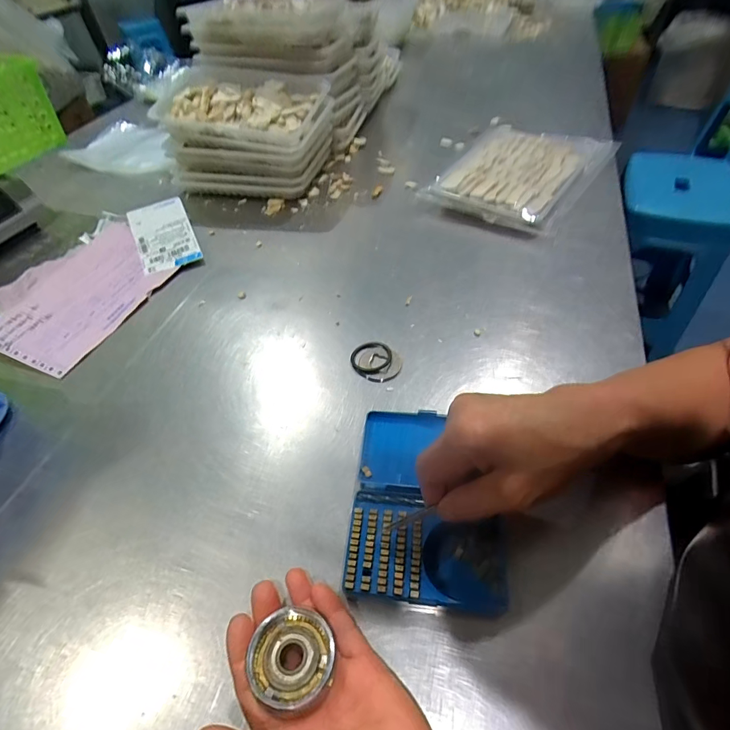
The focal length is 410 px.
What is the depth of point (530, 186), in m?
0.60
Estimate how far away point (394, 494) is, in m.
0.29
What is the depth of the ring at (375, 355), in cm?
41.0
